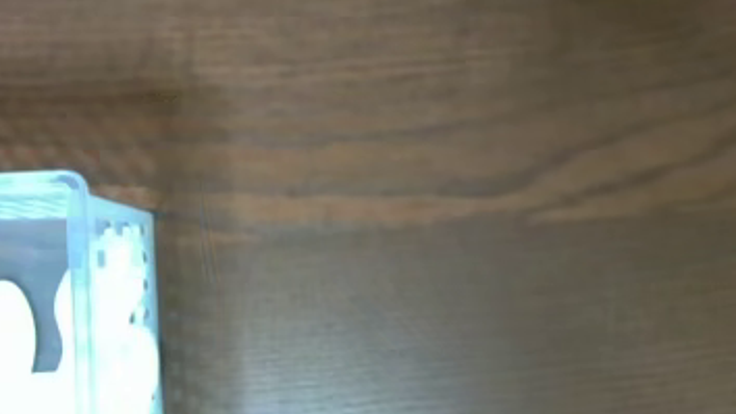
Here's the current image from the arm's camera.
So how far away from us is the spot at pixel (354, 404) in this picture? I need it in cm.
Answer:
approximately 34.4 centimetres
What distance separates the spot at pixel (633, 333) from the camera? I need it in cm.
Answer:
approximately 33.1 centimetres
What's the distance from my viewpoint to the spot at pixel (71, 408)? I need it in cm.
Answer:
approximately 35.4 centimetres
